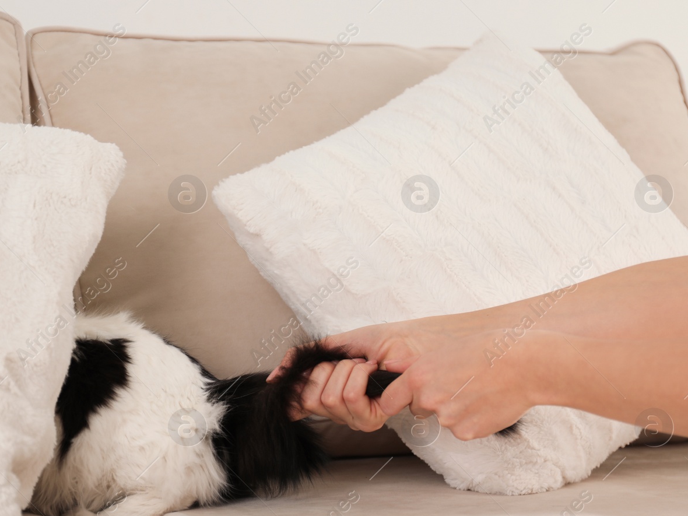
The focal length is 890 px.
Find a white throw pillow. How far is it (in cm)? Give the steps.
Position in the image: (458, 232)
Endpoints: (324, 139), (638, 430)
Span in the image = √((638 − 324)² + (430 − 139)²) = 428 px
Actual span ≈ 42.0 cm
Distance from the camera = focal length × actual span ÷ span in the image = 890 × 42.0 ÷ 428 = 87.3 cm
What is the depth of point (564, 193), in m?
0.926
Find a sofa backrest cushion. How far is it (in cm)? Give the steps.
Position in the image: (253, 130)
Endpoints: (43, 120), (687, 111)
Span in the image = √((687 − 43)² + (120 − 111)²) = 644 px
Actual span ≈ 71.7 cm
Distance from the camera = focal length × actual span ÷ span in the image = 890 × 71.7 ÷ 644 = 99.1 cm
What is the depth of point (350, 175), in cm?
86.8
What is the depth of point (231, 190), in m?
0.870
